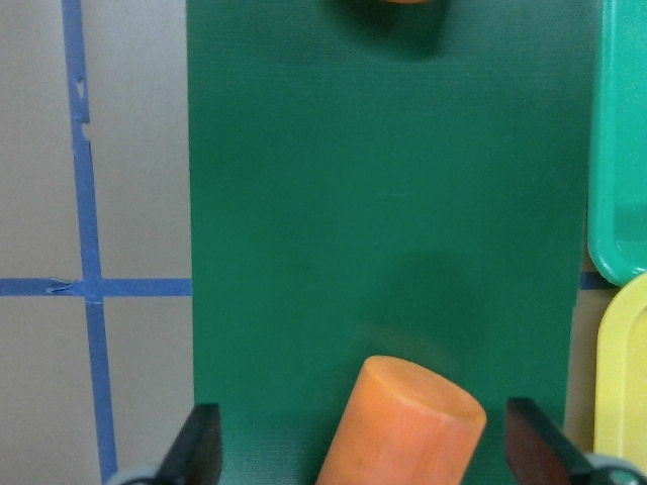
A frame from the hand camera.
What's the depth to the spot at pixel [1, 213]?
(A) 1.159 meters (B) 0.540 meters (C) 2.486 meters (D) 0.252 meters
D

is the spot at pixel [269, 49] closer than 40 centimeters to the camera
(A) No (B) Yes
B

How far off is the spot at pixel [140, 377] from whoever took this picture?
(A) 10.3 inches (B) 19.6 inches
A

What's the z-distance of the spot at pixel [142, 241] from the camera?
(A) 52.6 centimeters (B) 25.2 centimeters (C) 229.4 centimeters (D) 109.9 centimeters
B

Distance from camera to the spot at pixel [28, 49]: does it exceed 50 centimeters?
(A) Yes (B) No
B

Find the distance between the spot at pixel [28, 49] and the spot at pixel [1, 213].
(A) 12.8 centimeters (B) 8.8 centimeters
B

